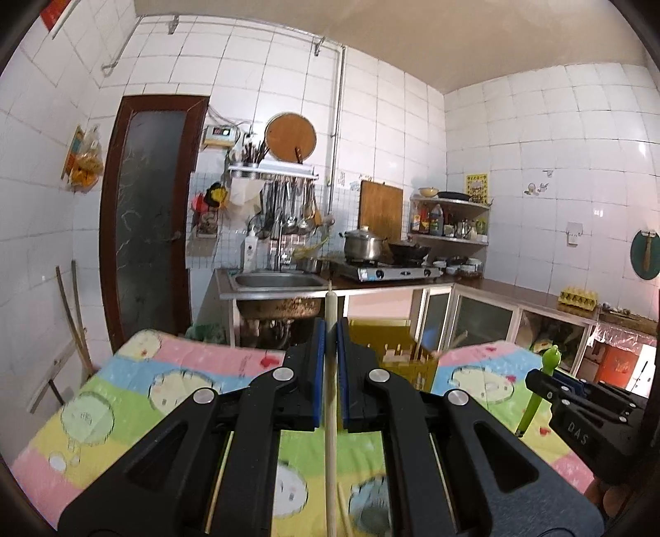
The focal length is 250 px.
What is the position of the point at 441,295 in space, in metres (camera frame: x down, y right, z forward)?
(0.226, 0.778, 1.653)

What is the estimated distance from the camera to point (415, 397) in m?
0.06

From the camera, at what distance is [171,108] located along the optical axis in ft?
3.85

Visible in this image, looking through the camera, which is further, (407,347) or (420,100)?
(420,100)

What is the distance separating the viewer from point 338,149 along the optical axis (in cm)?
175.1

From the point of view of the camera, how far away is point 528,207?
1.58 metres

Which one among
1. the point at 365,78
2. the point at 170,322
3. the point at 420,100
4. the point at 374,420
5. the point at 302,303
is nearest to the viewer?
the point at 374,420

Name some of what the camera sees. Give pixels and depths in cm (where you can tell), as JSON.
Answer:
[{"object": "dark door", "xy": [149, 215], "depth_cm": 126.2}, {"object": "pot", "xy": [363, 246], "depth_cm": 150.2}, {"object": "sink", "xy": [276, 283]}, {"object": "pale wooden chopstick", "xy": [330, 397], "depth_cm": 10.1}]

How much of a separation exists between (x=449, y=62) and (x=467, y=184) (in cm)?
122.1

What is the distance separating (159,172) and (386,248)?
1670 millimetres

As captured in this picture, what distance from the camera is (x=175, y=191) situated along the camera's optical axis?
1311 mm

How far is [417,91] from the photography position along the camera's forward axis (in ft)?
6.71

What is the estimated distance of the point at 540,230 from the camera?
149.2cm

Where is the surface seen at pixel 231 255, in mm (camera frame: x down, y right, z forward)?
(-51, -622, 1524)

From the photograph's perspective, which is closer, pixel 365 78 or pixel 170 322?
pixel 170 322

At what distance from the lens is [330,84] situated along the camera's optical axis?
1.63 metres

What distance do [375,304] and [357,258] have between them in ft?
0.96

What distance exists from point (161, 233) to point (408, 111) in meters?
2.29
